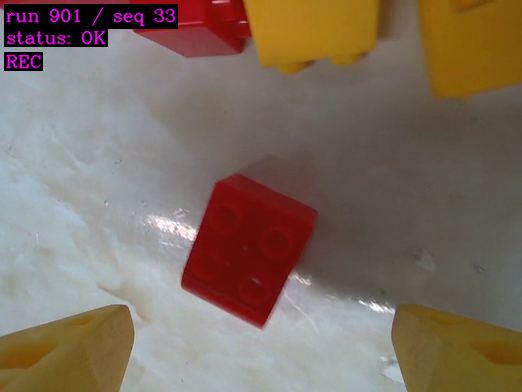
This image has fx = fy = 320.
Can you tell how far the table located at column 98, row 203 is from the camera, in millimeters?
128mm or so.

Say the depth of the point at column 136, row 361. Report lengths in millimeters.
Depth: 141mm.

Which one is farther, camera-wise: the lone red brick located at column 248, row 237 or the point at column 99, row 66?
It would be the point at column 99, row 66.

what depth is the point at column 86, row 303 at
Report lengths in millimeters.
141mm.

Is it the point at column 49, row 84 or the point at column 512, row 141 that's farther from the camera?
It's the point at column 49, row 84.

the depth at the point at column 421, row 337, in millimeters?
About 78mm from the camera.

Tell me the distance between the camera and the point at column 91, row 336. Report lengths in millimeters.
The depth is 73mm.

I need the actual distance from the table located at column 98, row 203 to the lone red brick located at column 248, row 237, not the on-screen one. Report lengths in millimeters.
~71mm

